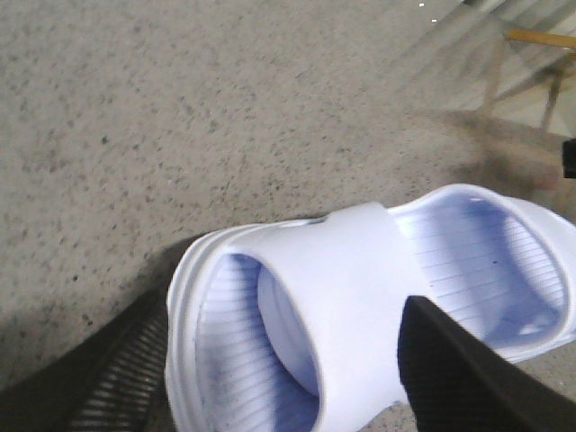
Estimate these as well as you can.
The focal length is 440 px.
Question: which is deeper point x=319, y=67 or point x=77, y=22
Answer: point x=319, y=67

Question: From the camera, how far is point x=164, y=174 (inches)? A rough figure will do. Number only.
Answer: 9

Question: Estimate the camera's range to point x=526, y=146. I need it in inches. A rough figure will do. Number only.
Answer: 24

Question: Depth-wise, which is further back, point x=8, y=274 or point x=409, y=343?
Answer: point x=8, y=274

